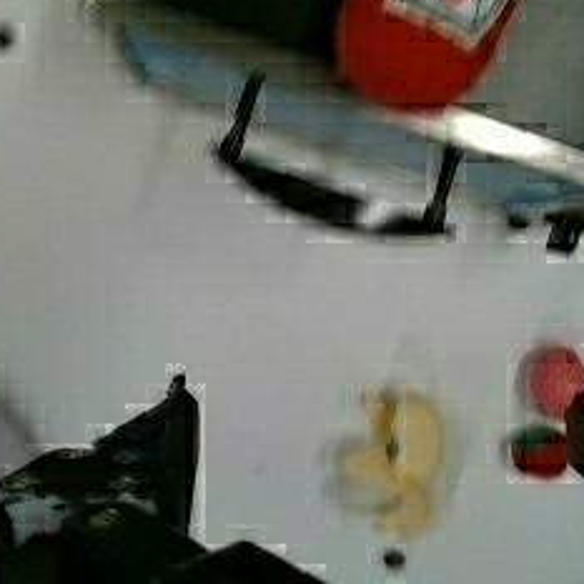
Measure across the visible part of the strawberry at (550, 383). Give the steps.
Real size ~ 4.4 cm
Edges: (534, 399), (578, 358)
Size in pixels = sqrt((578 - 534)**2 + (399 - 358)**2) = 60 px
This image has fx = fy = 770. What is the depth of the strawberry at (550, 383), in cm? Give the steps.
Depth = focal length * real size / size in pixels = 770 * 4.4 / 60 = 56.5 cm
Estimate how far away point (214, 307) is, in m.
0.57
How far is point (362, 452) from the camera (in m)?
0.56
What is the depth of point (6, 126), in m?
0.57
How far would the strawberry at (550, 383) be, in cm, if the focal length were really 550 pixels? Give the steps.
Depth = focal length * real size / size in pixels = 550 * 4.4 / 60 = 40.3 cm
